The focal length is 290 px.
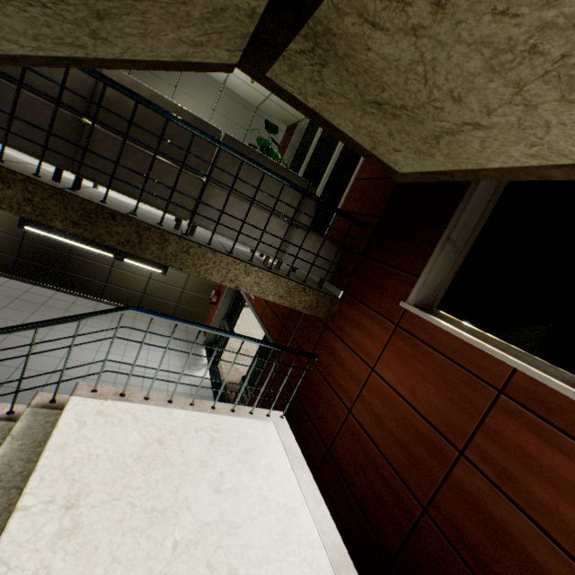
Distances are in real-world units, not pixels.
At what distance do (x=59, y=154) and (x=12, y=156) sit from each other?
875 millimetres

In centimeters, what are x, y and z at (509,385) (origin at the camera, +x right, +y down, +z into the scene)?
(143, 63, 184)

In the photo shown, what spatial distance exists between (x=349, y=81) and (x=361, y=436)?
291cm

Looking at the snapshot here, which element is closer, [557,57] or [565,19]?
[565,19]

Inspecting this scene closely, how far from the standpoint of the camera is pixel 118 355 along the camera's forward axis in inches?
251

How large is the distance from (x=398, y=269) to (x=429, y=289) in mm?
406

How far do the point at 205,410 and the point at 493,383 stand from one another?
9.22ft

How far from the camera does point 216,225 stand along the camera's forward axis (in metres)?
3.03

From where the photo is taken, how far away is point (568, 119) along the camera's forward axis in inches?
57.4

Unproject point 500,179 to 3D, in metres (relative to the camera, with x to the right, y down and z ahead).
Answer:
(1.71, -0.87, 2.30)

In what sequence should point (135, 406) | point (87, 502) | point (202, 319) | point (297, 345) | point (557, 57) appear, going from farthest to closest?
point (202, 319) > point (297, 345) > point (135, 406) > point (87, 502) > point (557, 57)

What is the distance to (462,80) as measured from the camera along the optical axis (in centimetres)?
152

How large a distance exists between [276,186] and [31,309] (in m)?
6.81

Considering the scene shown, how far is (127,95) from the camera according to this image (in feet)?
8.00

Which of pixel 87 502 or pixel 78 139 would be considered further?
pixel 78 139

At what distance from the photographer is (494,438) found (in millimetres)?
1823

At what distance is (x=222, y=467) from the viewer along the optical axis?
2.68m

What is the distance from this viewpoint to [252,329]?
522 inches

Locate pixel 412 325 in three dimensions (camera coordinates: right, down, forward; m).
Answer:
(1.14, 0.35, 2.61)

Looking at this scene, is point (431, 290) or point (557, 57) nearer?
point (557, 57)

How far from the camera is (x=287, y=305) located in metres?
3.33

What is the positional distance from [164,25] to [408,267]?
2621mm

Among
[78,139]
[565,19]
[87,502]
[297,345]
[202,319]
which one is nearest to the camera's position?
[565,19]
